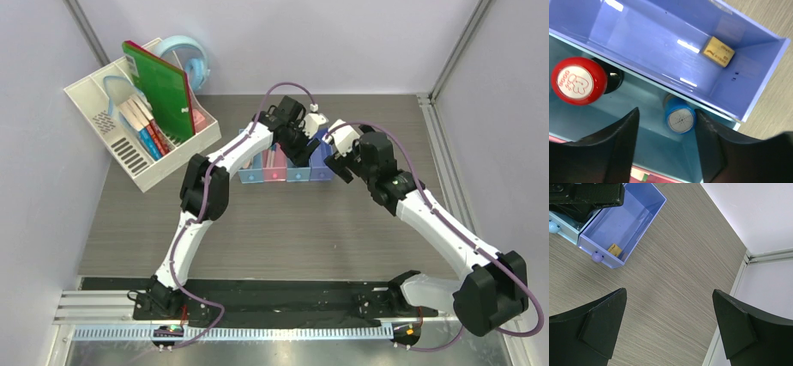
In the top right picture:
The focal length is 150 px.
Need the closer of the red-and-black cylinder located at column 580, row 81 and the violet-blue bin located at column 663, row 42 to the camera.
The red-and-black cylinder.
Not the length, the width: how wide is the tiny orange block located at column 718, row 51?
Approximately 23mm.
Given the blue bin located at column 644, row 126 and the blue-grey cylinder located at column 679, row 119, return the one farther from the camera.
The blue bin.
